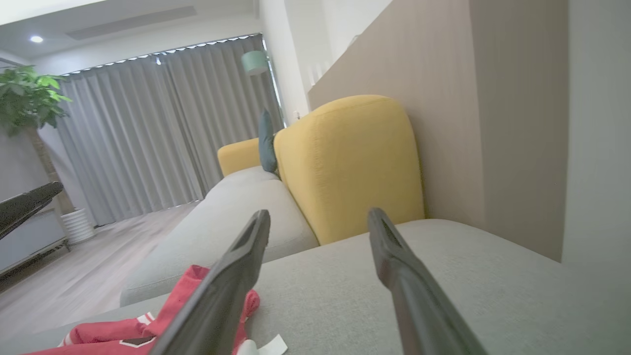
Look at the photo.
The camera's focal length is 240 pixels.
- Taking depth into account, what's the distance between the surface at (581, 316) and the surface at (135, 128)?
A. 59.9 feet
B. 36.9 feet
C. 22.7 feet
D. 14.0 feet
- D.
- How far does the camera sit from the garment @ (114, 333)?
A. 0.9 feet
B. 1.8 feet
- A.
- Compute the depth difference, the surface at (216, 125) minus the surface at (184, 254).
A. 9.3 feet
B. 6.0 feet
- A.
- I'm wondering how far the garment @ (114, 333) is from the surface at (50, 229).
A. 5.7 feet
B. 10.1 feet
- B.
